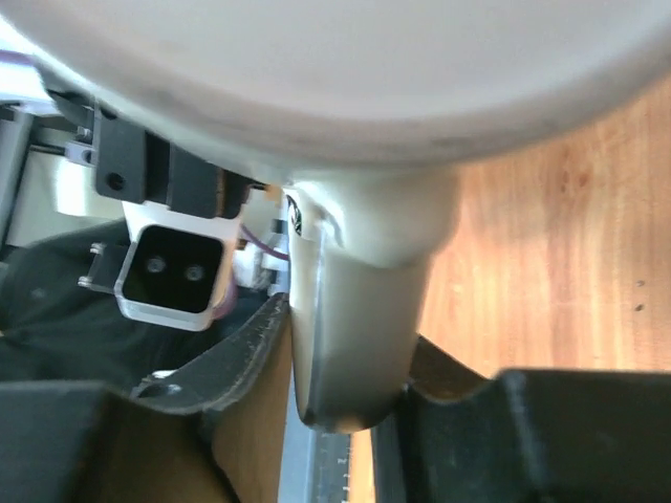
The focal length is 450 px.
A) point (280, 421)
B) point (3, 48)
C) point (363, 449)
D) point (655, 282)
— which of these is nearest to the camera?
point (280, 421)

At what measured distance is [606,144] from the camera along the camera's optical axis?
0.184 metres

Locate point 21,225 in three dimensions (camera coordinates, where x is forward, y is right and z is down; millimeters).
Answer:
(3260, -2322, -190)

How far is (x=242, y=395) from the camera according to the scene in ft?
0.225

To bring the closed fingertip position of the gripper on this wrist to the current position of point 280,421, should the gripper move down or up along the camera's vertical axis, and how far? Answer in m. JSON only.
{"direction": "down", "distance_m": 0.025}

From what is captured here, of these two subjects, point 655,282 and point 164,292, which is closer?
point 655,282

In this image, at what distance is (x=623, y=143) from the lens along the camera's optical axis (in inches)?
6.97

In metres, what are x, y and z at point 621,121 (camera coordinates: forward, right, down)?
(0.179, 0.114, -0.052)

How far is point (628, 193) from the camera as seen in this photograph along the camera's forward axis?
171 millimetres

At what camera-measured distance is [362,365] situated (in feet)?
0.253

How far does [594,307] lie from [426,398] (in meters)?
0.144

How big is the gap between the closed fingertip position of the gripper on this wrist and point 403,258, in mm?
89

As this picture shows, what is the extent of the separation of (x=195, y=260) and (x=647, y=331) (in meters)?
0.184

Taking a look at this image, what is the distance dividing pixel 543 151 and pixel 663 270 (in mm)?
88

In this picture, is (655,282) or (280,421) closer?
(280,421)

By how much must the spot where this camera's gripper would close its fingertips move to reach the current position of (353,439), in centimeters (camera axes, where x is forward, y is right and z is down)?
(26.7, 2.5, 15.7)

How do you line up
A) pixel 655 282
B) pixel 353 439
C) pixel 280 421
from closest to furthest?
1. pixel 280 421
2. pixel 655 282
3. pixel 353 439

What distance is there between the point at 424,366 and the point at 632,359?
0.384ft

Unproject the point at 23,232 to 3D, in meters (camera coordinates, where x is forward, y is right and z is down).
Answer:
(3.264, -2.308, -0.144)

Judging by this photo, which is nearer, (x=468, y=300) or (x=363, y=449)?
(x=468, y=300)

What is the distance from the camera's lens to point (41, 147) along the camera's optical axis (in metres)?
3.282

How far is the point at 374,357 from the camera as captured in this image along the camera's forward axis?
7.6 cm

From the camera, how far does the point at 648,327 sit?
15.7cm

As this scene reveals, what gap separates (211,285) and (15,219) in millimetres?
3822

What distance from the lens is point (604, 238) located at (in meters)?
0.180

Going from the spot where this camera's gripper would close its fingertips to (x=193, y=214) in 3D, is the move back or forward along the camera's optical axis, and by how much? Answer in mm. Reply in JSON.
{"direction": "forward", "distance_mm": 40}

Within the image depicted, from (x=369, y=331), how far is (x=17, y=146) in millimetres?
3966
